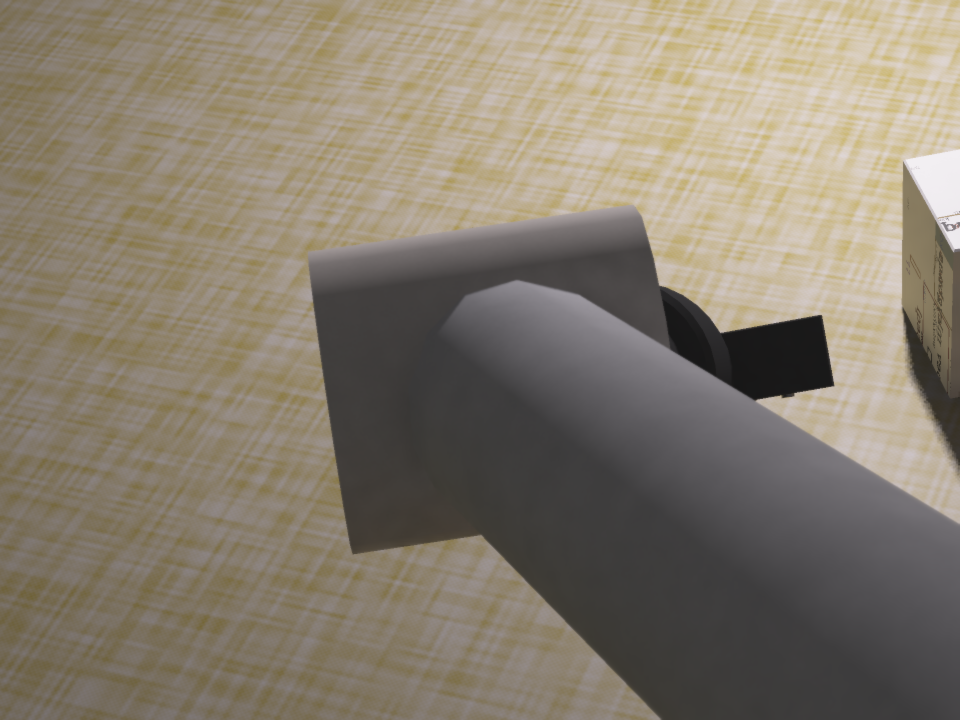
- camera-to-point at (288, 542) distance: 1.08 m
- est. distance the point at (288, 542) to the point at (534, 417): 0.50 m
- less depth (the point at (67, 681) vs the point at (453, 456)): the point at (453, 456)
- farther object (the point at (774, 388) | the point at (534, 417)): the point at (774, 388)
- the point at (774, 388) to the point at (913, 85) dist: 0.43 m
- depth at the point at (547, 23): 1.36 m
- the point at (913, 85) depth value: 1.29 m
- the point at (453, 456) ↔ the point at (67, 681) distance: 0.43 m
